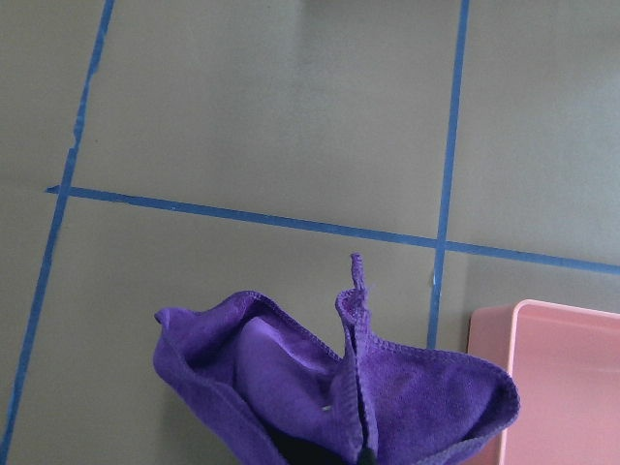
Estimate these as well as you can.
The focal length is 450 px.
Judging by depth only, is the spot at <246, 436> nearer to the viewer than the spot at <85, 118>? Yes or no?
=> Yes
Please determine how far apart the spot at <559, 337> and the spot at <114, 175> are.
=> About 510 millimeters
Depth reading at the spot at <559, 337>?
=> About 488 millimeters
